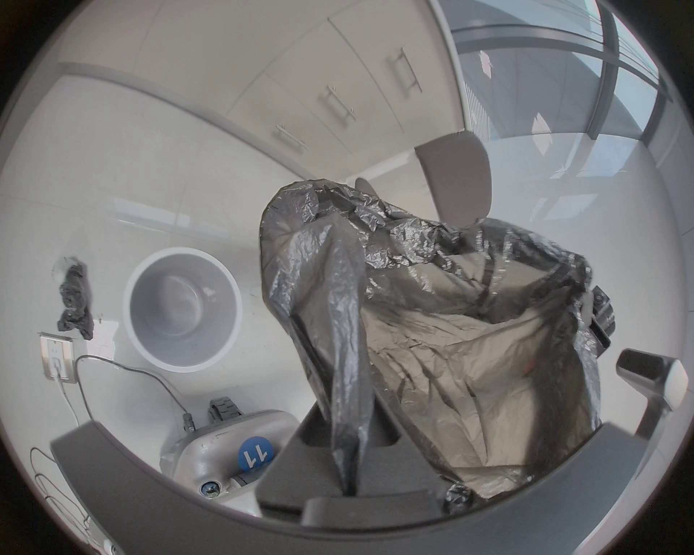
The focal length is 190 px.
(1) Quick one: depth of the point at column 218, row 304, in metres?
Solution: Looks like 0.419 metres.
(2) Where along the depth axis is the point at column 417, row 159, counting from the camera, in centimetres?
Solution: The point at column 417, row 159 sits about 45.8 centimetres away.
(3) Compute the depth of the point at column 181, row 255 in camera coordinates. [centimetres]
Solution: Around 28.7 centimetres.
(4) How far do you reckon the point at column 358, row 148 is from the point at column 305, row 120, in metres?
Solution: Estimated: 0.235 metres.
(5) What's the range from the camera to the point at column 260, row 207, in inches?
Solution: Depth: 27.4 inches.
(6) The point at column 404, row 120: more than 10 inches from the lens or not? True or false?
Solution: True
